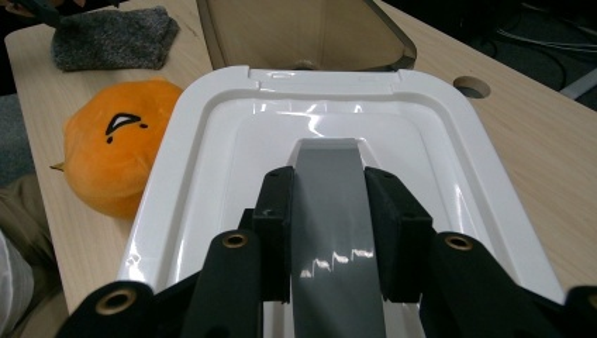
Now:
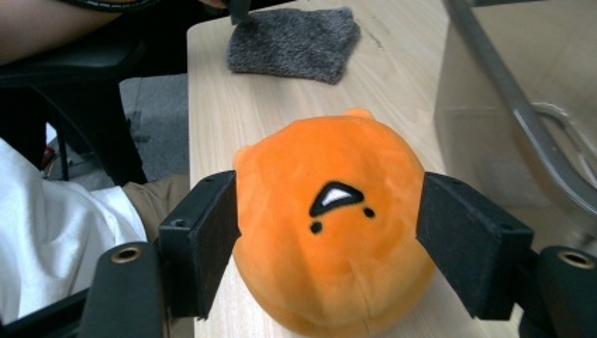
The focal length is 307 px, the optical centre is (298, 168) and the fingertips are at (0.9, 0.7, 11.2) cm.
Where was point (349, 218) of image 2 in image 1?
[129, 130]
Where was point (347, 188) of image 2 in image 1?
[128, 115]
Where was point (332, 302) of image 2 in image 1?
[126, 177]
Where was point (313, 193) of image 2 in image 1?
[107, 122]
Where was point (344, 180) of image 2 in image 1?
[126, 111]
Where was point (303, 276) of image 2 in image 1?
[106, 168]
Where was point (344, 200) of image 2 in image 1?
[126, 122]
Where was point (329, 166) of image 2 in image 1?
[117, 105]
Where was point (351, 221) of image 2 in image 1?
[131, 132]
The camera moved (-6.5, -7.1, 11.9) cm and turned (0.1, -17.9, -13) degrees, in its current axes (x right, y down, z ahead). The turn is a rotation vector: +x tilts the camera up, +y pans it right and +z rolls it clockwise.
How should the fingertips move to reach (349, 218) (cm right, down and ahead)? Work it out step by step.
In image 1: (129, 130)
Lens distortion: small
Without the rotation = (129, 130) rotated by (-0.1, 17.9, 13) degrees = (249, 111)
Disparity in y = 111 - 218 = -107 px
Pixels from centre = 111 - 168 = -57 px
Depth = (focal length * move down - pixels from centre * move ahead) / disparity = (307 * (-7.1) - (-57) * 11.9) / (-107) = (-2179.7 - (-678.3)) / (-107) = -1501.4 / (-107) = 14.0 cm
Right of the camera = (x - centre x) * depth / focal length = (349 - 298) * 14.0 / 307 = 2.3 cm
Down from the camera = (y - centre y) * depth / focal length = (218 - 168) * 14.0 / 307 = 2.3 cm
Offset = (right, down, depth) - fingertips = (2.3, 2.3, 14.0) - (0.9, 0.7, 11.2) = (1.4, 1.6, 2.8) cm
Between the fingers? no
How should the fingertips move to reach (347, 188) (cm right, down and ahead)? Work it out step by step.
In image 1: (128, 115)
Lens distortion: small
Without the rotation = (128, 115) rotated by (-0.1, 17.9, 13) degrees = (251, 98)
Disparity in x = 251 - 347 = -96 px
Pixels from centre = 251 - 298 = -47 px
Depth = (focal length * move right - pixels from centre * move ahead) / disparity = (307 * (-6.5) - (-47) * 11.9) / (-96) = (-1995.5 - (-559.3)) / (-96) = -1436.2 / (-96) = 15.0 cm
Right of the camera = (x - centre x) * depth / focal length = (347 - 298) * 15.0 / 307 = 2.4 cm
Down from the camera = (y - centre y) * depth / focal length = (188 - 168) * 15.0 / 307 = 1.0 cm
Offset = (right, down, depth) - fingertips = (2.4, 1.0, 15.0) - (0.9, 0.7, 11.2) = (1.5, 0.3, 3.8) cm
Between the fingers? no
